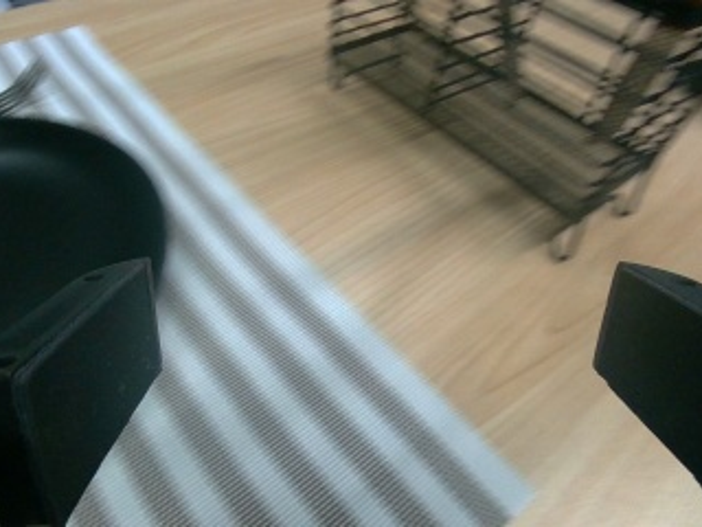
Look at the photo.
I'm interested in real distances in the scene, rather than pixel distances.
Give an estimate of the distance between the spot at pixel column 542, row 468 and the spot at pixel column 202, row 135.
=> Somewhere around 267 millimetres.
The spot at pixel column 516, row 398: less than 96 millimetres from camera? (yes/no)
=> no
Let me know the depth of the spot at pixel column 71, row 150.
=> 256 millimetres.
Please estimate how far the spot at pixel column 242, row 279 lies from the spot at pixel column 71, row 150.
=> They're about 124 millimetres apart.
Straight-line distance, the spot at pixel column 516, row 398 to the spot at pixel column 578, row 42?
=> Just about 363 millimetres.
